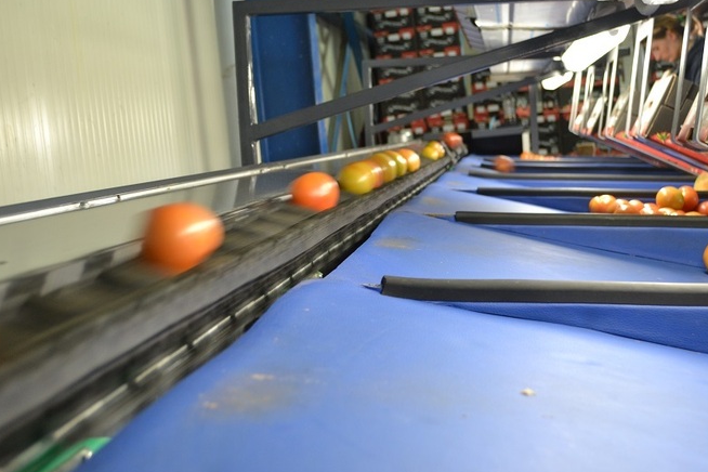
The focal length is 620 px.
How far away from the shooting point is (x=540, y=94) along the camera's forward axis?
8.67 m

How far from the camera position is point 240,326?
111cm

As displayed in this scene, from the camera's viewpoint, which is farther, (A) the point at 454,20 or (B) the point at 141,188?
(A) the point at 454,20

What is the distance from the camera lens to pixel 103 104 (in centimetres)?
384

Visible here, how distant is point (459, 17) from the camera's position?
381cm

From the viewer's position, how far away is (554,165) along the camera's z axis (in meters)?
5.52

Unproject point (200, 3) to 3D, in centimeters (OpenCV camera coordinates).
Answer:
(-123, -187, 510)

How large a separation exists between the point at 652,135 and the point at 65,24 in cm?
334

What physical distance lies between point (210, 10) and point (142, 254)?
184 inches

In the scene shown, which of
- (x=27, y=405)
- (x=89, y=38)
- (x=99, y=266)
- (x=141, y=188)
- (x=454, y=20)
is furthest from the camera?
(x=454, y=20)

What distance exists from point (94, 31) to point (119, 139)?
641 millimetres

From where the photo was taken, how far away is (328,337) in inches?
40.7

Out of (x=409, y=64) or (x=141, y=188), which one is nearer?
(x=141, y=188)

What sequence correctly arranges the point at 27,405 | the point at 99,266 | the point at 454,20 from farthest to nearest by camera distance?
the point at 454,20 → the point at 99,266 → the point at 27,405

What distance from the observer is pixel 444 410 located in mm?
819

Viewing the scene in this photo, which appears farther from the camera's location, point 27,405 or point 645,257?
point 645,257

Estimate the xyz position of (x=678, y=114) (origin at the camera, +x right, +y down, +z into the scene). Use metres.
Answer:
(1.48, -0.55, 2.80)

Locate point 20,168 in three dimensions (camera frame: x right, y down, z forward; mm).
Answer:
(-1654, -334, 3145)

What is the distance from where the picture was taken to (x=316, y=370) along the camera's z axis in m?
0.91

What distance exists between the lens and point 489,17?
11.3ft

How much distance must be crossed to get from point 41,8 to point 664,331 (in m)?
3.42

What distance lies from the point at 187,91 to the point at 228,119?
37cm

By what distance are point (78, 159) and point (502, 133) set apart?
5.81 meters
